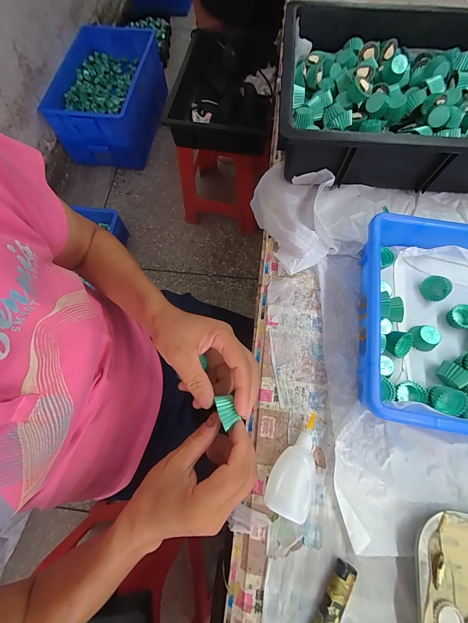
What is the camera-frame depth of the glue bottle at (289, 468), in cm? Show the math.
Edges: (313, 412), (288, 520)
Actual size across the line of sight ~ 11.9 cm
Size in the image = sqrt((313 - 288)**2 + (520 - 412)**2) = 111 px
Focal length ~ 260 px
Distance from the camera = focal length * actual size / size in the image = 260 * 11.9 / 111 = 27.9 cm
